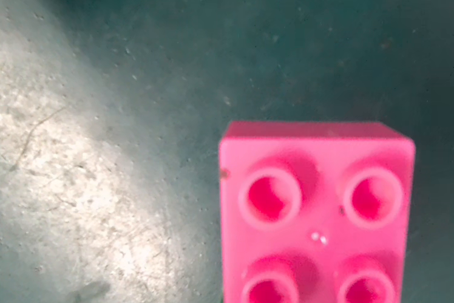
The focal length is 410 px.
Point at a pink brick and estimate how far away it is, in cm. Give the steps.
Location: (314, 181)
Endpoints: (221, 224), (407, 224)
Size in pixels = 407 - 221 = 186 px
Physical size ~ 3.1 cm
Distance from the camera = focal length * physical size / size in pixels = 410 * 3.1 / 186 = 6.8 cm
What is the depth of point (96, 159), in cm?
16.3
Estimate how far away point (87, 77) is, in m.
0.154
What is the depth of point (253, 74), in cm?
15.9
